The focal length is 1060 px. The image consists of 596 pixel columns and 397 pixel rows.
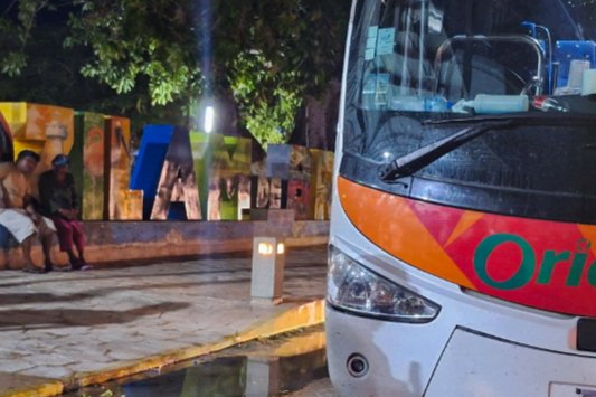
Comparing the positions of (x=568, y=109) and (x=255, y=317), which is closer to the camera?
(x=568, y=109)

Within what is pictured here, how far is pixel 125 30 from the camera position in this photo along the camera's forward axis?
54.1 ft

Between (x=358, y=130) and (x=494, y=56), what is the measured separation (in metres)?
0.76

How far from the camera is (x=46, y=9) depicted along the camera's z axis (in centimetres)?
3073

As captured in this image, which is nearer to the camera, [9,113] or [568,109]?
[568,109]

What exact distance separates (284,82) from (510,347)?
13.1 metres

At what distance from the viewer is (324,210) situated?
87.5ft

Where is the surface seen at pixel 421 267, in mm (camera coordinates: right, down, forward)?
(522, 293, 4475)

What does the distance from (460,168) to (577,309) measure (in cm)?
77

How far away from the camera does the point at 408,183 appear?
15.0ft

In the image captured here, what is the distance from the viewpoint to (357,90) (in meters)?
5.00

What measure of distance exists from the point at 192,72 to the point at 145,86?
42.3 ft

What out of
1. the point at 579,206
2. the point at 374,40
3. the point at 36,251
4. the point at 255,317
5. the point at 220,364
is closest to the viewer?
the point at 579,206

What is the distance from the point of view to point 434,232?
4447 mm

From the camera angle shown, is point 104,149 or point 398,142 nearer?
point 398,142

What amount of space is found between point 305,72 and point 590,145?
12.7 metres

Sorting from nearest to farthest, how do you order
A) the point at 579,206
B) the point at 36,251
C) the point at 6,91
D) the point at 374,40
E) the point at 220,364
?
1. the point at 579,206
2. the point at 374,40
3. the point at 220,364
4. the point at 36,251
5. the point at 6,91

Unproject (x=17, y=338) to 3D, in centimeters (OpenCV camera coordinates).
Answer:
(-218, 109, 849)

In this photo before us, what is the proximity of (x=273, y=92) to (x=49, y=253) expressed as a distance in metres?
5.86

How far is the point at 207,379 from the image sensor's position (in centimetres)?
783

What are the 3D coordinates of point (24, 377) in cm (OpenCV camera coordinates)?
(-179, 117, 718)

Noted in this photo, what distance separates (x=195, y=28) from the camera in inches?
621

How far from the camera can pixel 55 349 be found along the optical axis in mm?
8192
